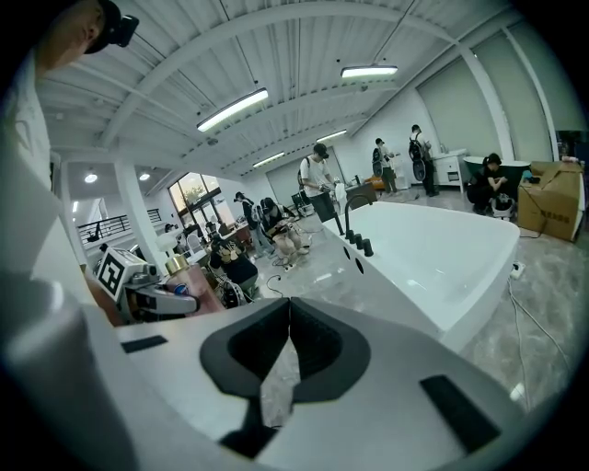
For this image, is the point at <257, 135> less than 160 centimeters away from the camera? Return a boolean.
false
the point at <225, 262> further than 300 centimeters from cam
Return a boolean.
false
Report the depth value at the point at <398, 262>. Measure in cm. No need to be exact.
106 centimeters
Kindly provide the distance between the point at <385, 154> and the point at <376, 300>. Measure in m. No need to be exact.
4.04 meters
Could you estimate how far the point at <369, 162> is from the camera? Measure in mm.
4769 millimeters
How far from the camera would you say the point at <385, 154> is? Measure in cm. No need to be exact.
310 centimeters
